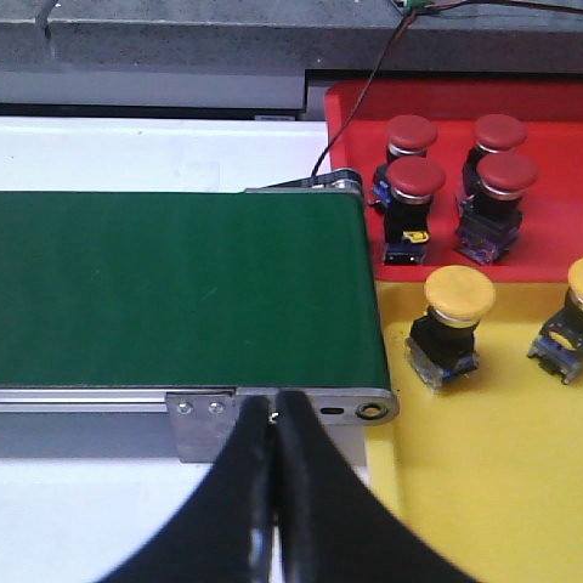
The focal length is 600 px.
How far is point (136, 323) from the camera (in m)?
0.318
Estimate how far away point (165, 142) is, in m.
0.552
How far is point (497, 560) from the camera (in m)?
0.302
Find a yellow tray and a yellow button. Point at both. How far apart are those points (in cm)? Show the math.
Yellow tray: at (527, 476), depth ≈ 33.1 cm
Yellow button: at (458, 290), depth ≈ 32.4 cm
Gap across the image ≈ 11.0 cm
Depth gap = 33.1 - 32.4 = 0.7 cm
Distance = √(gap across the image² + depth gap²) = √(11.0² + 0.7²) = 11.0 cm
